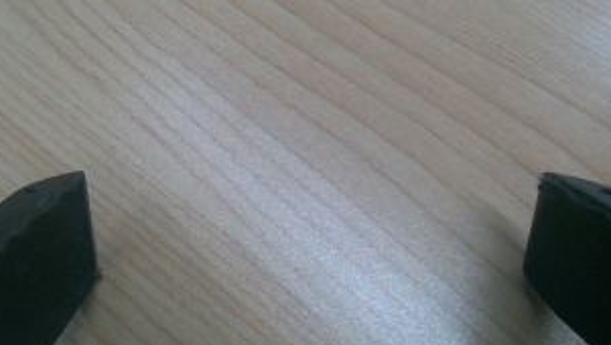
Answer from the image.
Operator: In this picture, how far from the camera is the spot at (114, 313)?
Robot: 0.091 m
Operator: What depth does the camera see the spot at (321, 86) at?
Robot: 0.118 m
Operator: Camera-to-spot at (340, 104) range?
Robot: 0.116 m
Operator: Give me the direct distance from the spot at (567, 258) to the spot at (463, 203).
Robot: 0.029 m
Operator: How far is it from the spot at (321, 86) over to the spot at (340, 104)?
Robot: 0.007 m
